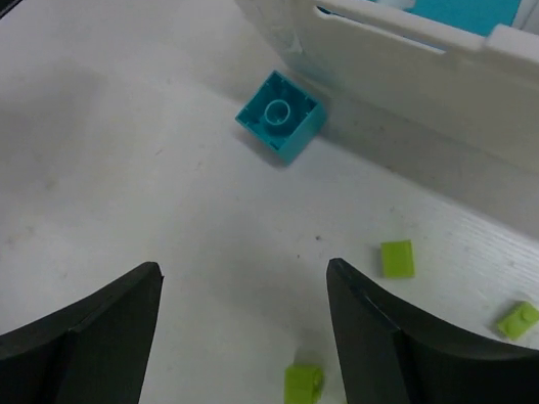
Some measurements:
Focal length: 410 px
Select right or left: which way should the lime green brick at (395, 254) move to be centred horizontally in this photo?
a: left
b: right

a

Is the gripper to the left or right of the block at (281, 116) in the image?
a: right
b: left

b

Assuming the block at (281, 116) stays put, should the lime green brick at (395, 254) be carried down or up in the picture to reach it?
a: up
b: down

a

